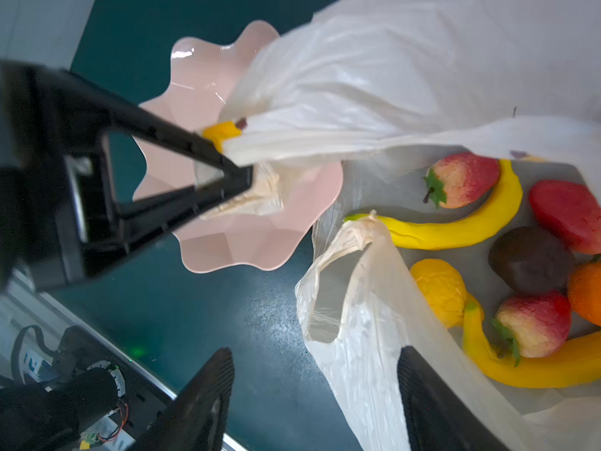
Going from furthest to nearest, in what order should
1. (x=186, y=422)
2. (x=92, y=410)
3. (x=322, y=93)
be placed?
(x=92, y=410)
(x=322, y=93)
(x=186, y=422)

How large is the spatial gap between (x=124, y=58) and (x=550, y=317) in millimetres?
626

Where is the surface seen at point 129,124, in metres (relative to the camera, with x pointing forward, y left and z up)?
(0.098, 0.066, 0.036)

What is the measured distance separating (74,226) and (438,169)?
301 mm

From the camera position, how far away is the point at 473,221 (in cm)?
26.9

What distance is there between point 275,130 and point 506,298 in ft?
1.002

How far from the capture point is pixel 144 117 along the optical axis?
3.93 inches

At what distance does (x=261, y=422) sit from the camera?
0.338m

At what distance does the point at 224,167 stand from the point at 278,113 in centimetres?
3.6

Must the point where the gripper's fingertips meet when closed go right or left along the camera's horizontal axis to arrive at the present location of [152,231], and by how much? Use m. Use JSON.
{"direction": "left", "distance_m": 0.071}

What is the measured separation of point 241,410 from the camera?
345mm

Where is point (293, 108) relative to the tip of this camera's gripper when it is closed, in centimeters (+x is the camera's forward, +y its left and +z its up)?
(2.8, 1.0, 10.4)

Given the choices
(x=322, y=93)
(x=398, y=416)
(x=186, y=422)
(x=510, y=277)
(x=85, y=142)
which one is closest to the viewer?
(x=186, y=422)

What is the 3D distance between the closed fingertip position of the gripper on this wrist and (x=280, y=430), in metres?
0.311

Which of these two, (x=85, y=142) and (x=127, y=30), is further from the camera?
(x=127, y=30)

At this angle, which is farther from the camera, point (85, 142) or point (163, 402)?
point (163, 402)

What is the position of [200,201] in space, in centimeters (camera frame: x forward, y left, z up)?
(12.3, 4.8, 1.1)

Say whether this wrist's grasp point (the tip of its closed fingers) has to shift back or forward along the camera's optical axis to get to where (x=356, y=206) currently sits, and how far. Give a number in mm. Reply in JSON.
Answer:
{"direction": "forward", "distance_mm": 218}

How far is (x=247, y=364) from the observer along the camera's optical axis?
343 millimetres

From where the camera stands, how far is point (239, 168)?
0.437 feet

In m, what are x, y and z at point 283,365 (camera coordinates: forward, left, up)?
(0.331, 0.022, -0.169)

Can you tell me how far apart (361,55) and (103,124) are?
112 mm

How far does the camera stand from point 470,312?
25.9cm

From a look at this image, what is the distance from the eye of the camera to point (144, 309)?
0.381 metres

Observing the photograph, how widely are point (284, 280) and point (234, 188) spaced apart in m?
0.216

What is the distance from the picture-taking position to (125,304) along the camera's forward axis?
1.275 feet

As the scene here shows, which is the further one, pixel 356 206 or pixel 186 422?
pixel 356 206
